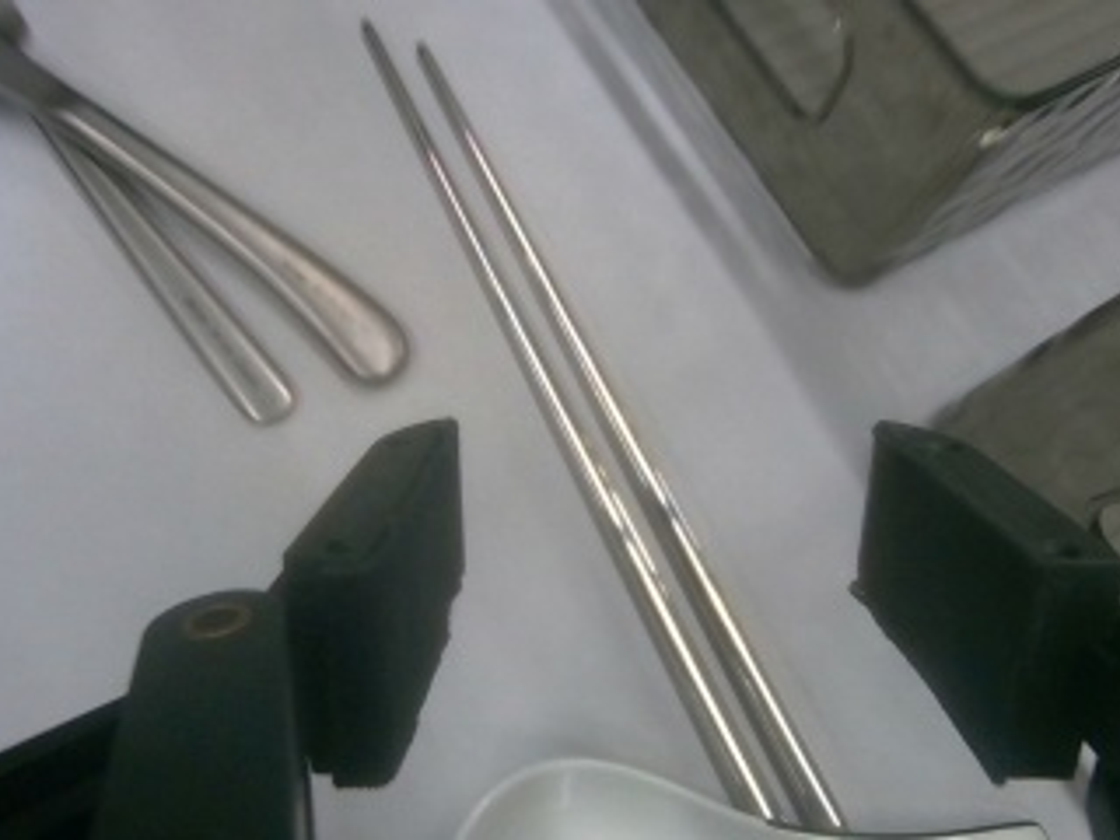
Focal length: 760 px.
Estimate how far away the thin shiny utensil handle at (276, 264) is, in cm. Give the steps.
Physical size ≈ 10.9 cm
Opposite edges: (75, 97), (398, 366)
Apparent size = √((398 - 75)² + (366 - 97)²) = 420 px
Depth = focal length × physical size / apparent size = 760 × 10.9 / 420 = 19.7 cm
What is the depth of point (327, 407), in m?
0.187
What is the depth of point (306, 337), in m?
0.192
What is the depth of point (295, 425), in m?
0.185
